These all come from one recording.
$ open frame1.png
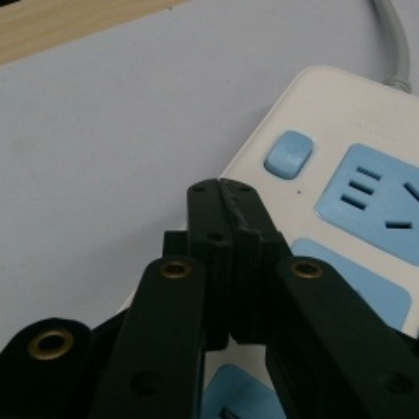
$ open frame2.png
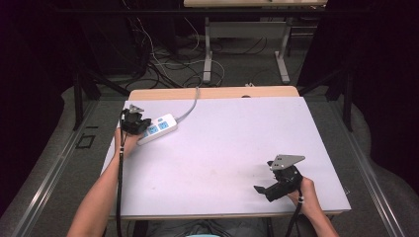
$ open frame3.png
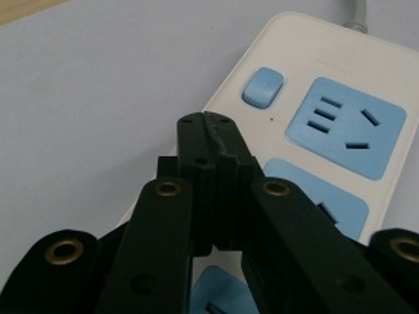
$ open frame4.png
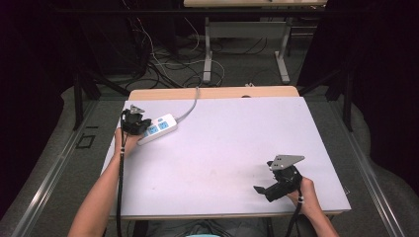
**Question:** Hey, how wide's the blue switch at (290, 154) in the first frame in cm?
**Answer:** Approximately 1.1 cm.

